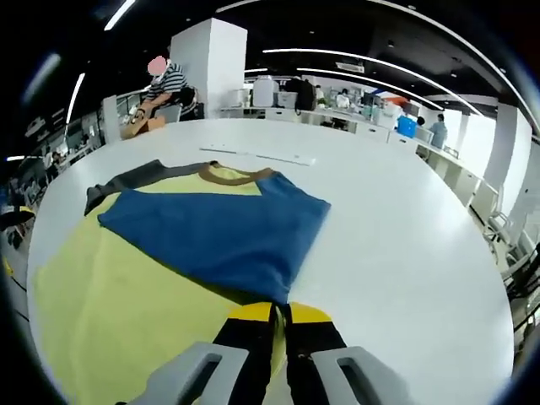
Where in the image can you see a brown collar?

229,175

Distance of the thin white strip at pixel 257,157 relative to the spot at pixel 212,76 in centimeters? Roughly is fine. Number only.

290

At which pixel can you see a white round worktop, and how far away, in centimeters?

405,245, 17 centimetres

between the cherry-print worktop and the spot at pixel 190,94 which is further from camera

Can't see any cherry-print worktop

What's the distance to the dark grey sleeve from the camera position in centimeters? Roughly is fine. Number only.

26

